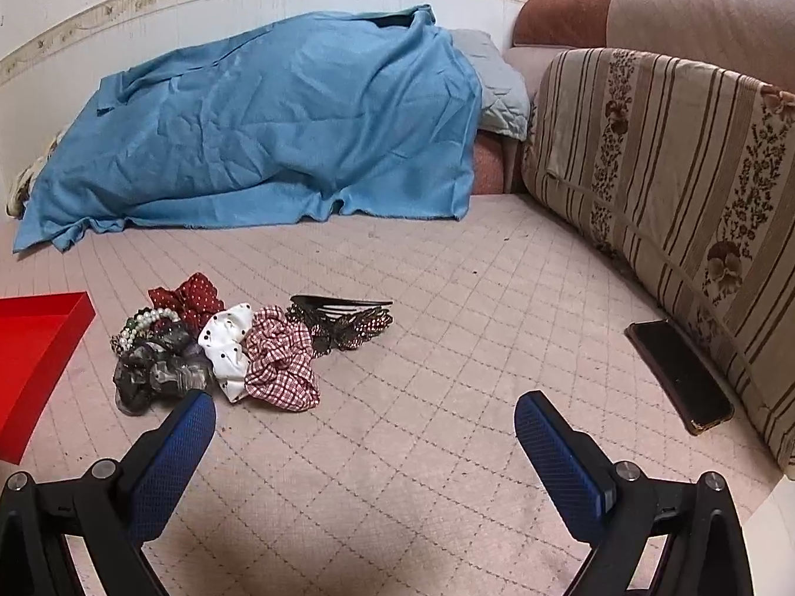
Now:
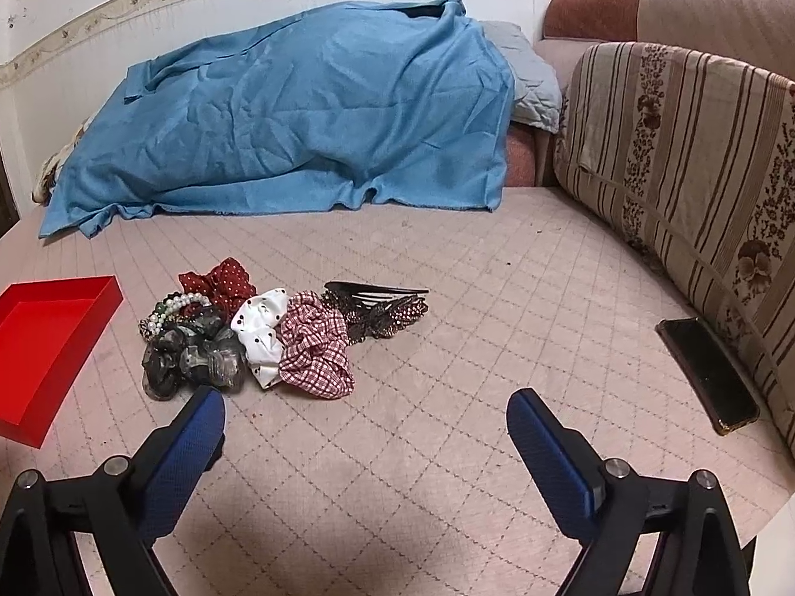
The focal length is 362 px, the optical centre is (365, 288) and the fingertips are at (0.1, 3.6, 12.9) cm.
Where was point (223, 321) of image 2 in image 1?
[191, 336]
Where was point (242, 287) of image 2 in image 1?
[210, 302]
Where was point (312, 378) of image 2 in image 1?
[278, 391]
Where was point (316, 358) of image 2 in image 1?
[281, 371]
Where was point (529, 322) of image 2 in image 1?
[495, 330]
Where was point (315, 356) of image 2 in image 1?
[280, 370]
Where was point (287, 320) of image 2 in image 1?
[252, 334]
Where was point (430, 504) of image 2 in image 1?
[397, 512]
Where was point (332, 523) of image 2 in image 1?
[301, 533]
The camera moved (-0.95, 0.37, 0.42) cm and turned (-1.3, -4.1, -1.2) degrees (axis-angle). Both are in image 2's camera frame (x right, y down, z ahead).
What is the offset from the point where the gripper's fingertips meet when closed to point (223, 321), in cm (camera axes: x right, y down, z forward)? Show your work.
Same point in image 1: (191, 336)
Lens distortion: too large to triangulate
Depth by eye ≈ 29.8 cm
Right of the camera ≈ -12.3 cm
Down from the camera ≈ 2.9 cm
Offset = (right, down, depth) − fingertips = (-12.3, 2.9, 29.8) − (0.1, 3.6, 12.9) = (-12.4, -0.7, 16.9) cm
Is that point where the fingertips would close? no
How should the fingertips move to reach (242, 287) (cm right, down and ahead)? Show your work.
Same point in image 1: (210, 302)
Lens distortion: small
Without the rotation = (210, 302) rotated by (1.3, 4.1, 1.2) degrees = (240, 291)
Parallax in y = 291 − 287 = 4 px, too small to triangulate
Depth by eye ≈ 35.9 cm
Right of the camera ≈ -12.7 cm
Down from the camera ≈ -0.1 cm
Offset = (right, down, depth) − fingertips = (-12.7, -0.1, 35.9) − (0.1, 3.6, 12.9) = (-12.8, -3.7, 23.0) cm
Is that point where the fingertips would close? no
